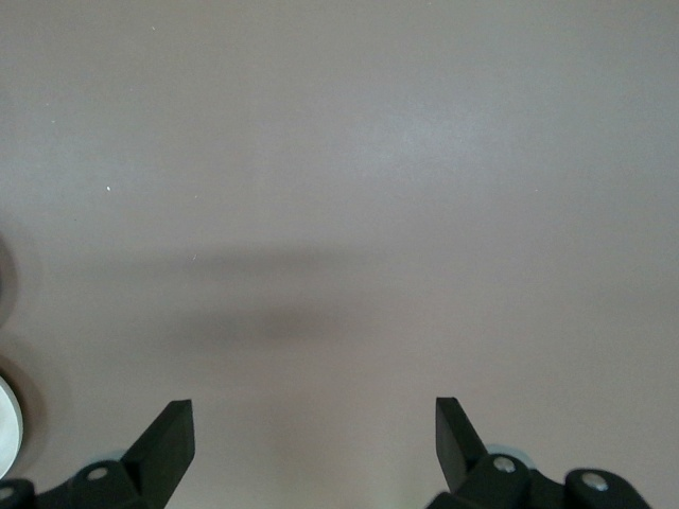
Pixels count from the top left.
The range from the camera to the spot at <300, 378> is 58 centimeters.
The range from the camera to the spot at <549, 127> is 51 centimeters.
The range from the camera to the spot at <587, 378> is 56 centimeters.
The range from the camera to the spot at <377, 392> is 58 centimeters.
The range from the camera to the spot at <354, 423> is 59 centimeters.
